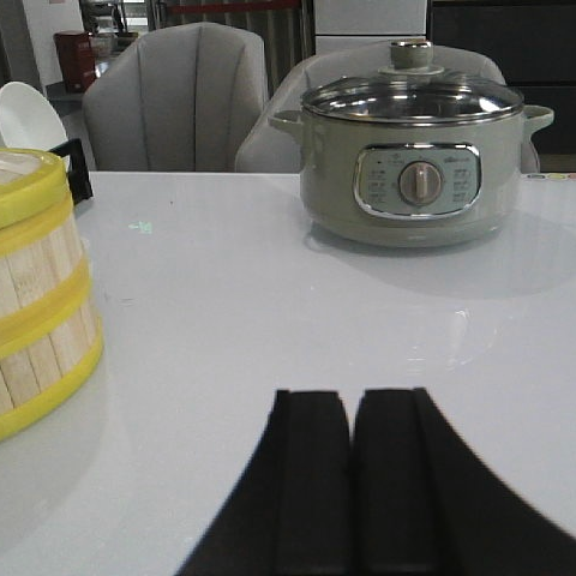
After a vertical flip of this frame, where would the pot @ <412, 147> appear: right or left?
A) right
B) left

A

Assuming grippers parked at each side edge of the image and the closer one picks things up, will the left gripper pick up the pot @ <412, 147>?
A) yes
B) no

B

